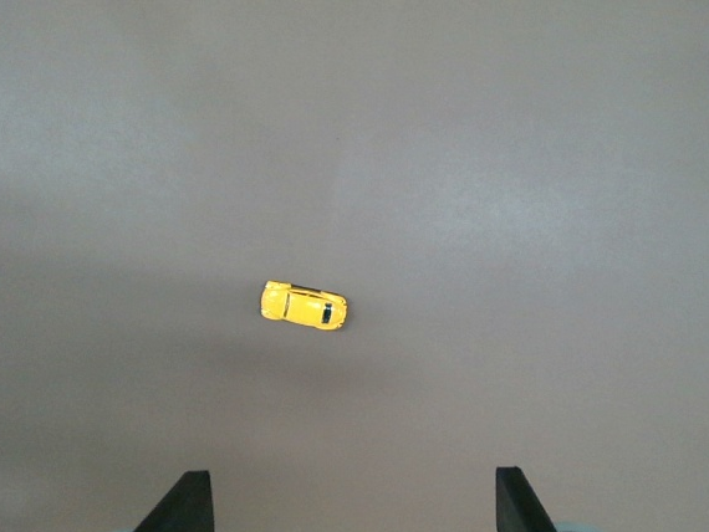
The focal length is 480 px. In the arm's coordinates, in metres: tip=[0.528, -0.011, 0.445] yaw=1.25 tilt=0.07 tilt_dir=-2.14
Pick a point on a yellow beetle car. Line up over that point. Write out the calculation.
Yellow beetle car: at (291, 303)
Going straight down, the gripper lands at: (398, 312)
Gap right in the image ≈ -0.127 m
Gap up in the image ≈ 0.015 m
Image right, in the arm's axes = (cos(yaw), sin(yaw)) = (cos(1.25), sin(1.25)) = (0.315, 0.949)
Image up, in the arm's axes = (-sin(yaw), cos(yaw)) = (-0.949, 0.315)
Move = gap right * image right + gap up * image up = -0.127 * (0.315, 0.949) + 0.015 * (-0.949, 0.315) = (-0.054, -0.116) m
New position = tip + move = (0.528, -0.011) + (-0.054, -0.116) = (0.474, -0.127) m
Length of the move = sqrt((-0.054)^2 + (-0.116)^2) = 0.128 m
Lined up before the move (within 0.02 m)? 0.128 >= 0.02, so no
